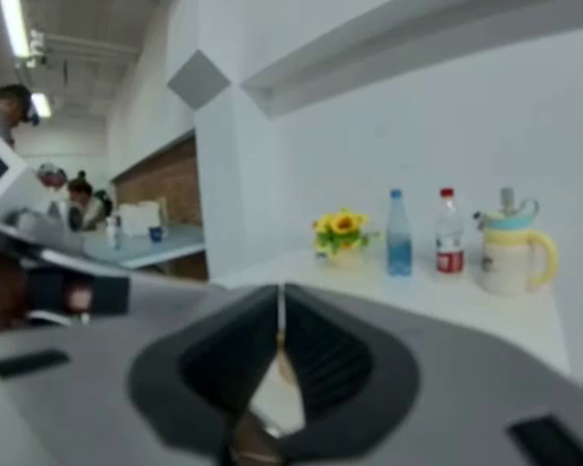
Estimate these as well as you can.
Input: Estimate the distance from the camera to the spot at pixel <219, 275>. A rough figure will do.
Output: approx. 120 cm
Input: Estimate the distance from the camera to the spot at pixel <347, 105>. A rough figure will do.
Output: approx. 73 cm
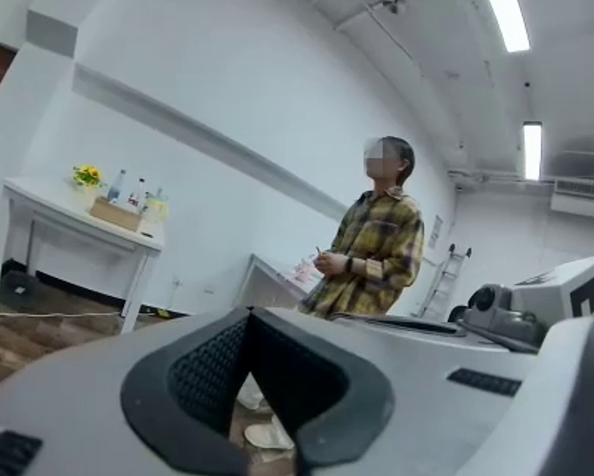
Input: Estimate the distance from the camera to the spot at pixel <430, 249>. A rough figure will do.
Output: approx. 394 cm
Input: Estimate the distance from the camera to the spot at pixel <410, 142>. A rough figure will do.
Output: approx. 281 cm
